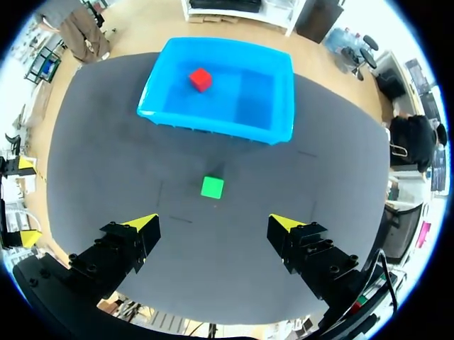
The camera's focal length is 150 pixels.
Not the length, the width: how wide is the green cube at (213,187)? 3.1 centimetres
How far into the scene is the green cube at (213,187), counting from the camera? 22.5 centimetres
